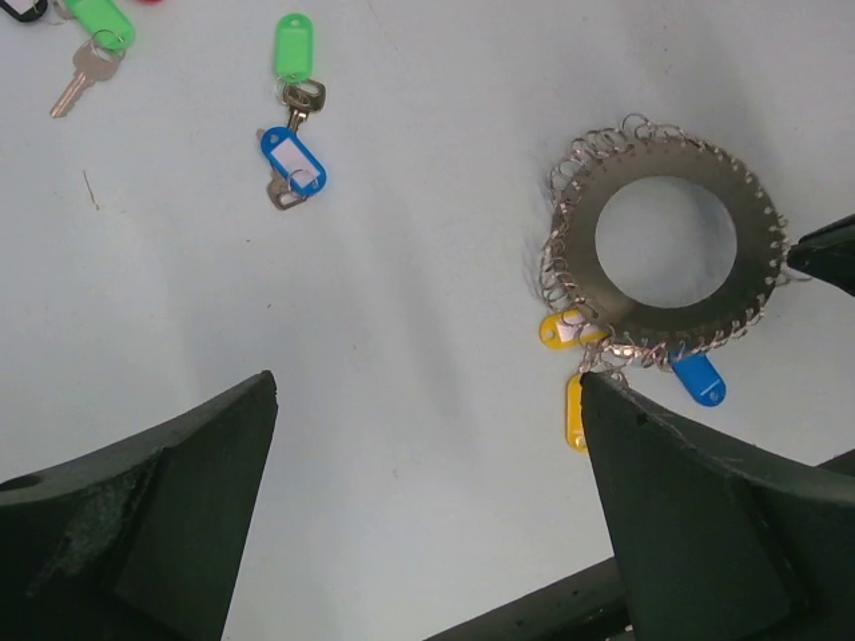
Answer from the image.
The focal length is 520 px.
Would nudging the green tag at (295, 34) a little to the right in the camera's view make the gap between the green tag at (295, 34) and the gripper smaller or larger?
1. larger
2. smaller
2
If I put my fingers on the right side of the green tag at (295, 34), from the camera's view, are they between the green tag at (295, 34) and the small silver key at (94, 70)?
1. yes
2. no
2
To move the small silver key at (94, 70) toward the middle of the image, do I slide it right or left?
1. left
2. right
2
